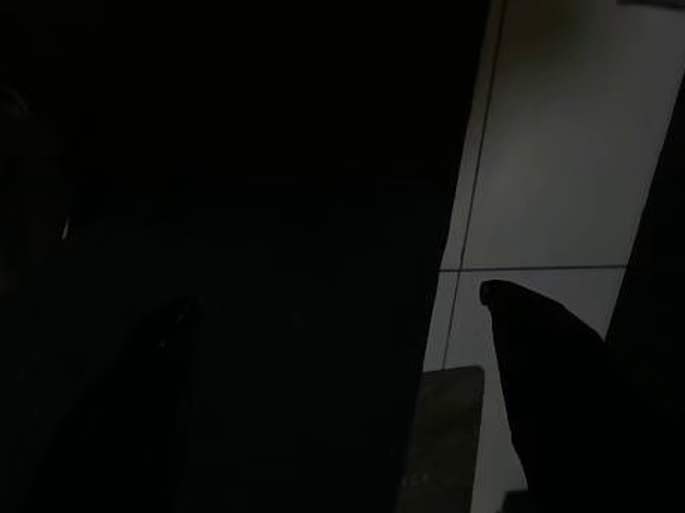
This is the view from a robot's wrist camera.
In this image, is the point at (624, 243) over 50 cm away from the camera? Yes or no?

Yes.

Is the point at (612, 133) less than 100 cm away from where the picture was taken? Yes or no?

Yes.

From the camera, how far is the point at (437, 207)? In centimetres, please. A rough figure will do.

About 64 cm.

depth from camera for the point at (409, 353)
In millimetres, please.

About 687 mm.

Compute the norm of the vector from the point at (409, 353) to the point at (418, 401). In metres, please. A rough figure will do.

About 0.07 m.

